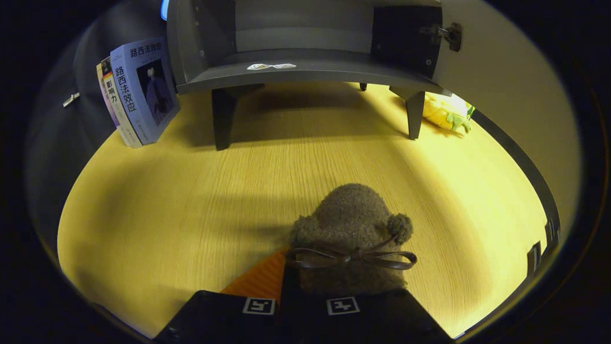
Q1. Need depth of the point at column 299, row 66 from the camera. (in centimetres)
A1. 19.8

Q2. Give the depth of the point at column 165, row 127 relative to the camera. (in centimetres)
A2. 32.7

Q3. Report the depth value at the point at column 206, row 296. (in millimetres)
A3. 63

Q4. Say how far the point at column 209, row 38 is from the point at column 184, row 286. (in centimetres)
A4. 38.6

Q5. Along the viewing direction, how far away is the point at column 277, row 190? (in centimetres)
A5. 22.1

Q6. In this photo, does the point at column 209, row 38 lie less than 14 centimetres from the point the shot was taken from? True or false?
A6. False

